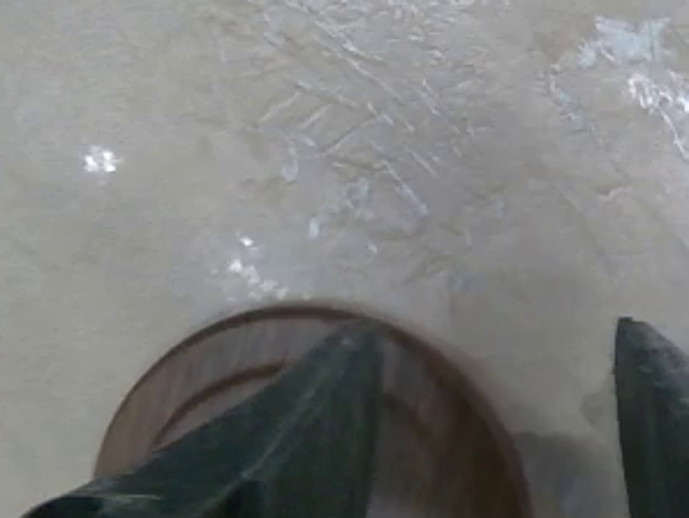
Tell me how much more distant pixel column 38, row 123 is than pixel column 648, row 368. [mm]
=> 81
Tell me how much more distant pixel column 61, row 119 is than pixel column 609, row 262. [mm]
=> 27
Checking: how far is pixel column 415, row 158 from my camera right now, in mm?
=> 176
